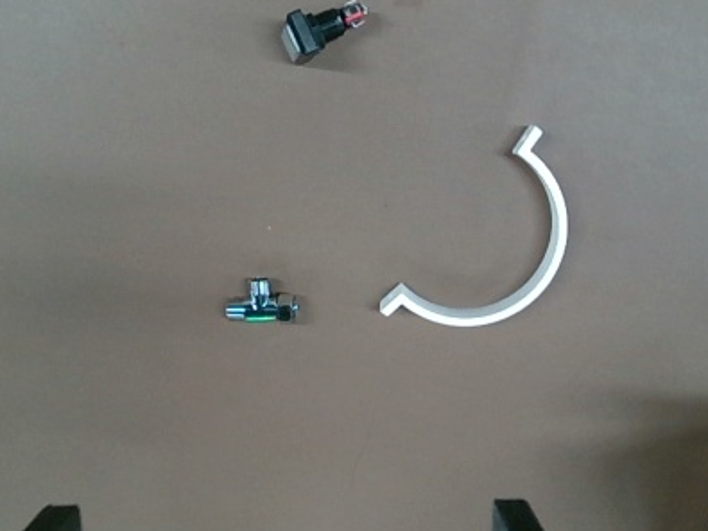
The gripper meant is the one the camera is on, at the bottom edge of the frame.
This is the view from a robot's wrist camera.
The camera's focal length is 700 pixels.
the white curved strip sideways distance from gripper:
11.9 centimeters to the right
